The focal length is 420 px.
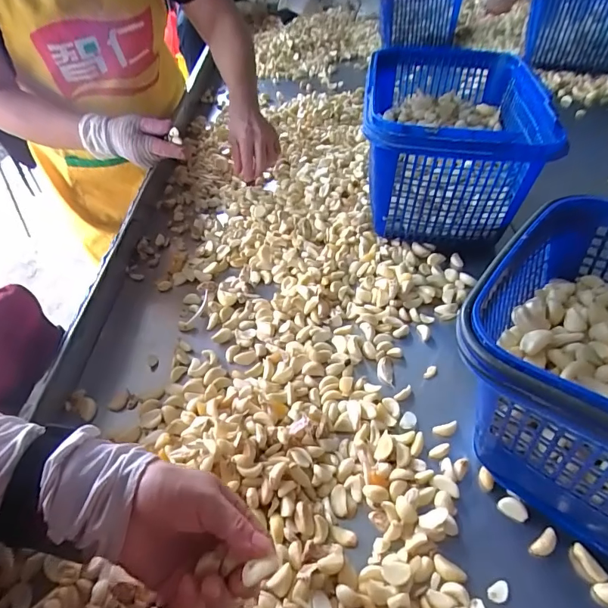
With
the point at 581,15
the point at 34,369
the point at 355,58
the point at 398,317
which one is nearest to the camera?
the point at 34,369

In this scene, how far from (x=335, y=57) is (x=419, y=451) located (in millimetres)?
1101

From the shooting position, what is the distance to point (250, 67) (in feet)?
2.71

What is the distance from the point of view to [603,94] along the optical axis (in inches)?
34.61

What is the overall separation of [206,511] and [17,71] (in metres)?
0.80

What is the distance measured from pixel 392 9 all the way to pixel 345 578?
1.20 m

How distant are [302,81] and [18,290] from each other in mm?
879

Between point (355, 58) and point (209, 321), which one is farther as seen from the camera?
point (355, 58)

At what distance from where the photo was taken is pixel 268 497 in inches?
14.87

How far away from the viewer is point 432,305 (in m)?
0.53

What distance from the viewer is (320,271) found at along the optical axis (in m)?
0.58

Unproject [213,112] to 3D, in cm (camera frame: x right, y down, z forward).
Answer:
(-21.9, -46.5, 102.0)

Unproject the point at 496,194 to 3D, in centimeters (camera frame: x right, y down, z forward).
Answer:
(23.2, -13.2, 50.7)

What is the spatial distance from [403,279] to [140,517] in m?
0.39

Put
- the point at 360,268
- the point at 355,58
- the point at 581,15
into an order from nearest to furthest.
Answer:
the point at 360,268 → the point at 581,15 → the point at 355,58

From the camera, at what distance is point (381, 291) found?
54.1 cm

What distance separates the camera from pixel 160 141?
66.9 cm

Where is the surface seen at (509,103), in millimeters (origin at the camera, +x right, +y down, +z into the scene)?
(315, -308, 646)

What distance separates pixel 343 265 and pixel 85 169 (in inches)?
24.29

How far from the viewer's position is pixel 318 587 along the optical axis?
13.13 inches

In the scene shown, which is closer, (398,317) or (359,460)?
(359,460)

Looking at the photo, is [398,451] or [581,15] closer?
[398,451]

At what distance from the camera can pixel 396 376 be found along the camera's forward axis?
0.47m
